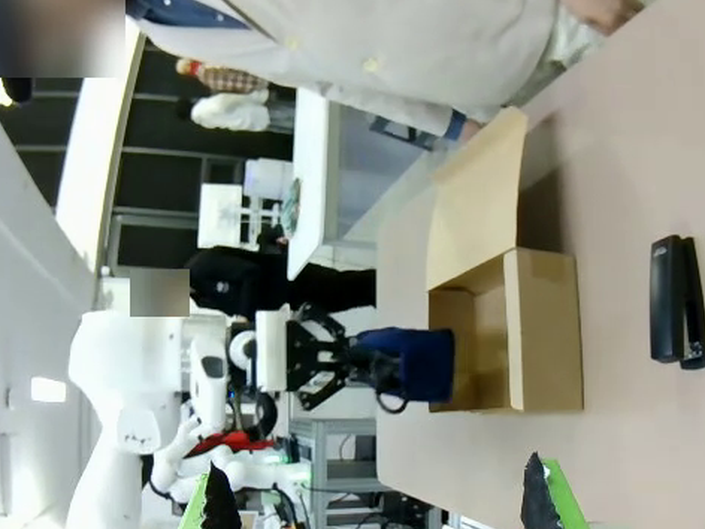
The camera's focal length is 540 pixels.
Is the point at (x=277, y=380) at less than 1.2 m from the camera? -> yes
Is the point at (x=611, y=508) at less than 0.9 m from the camera? -> yes
Is the point at (x=309, y=220) at less than 3 m from the camera? -> yes
Is the point at (x=57, y=299) at less than 3 m from the camera? -> no
Is the point at (x=575, y=383) at less than 0.9 m from the camera? -> yes
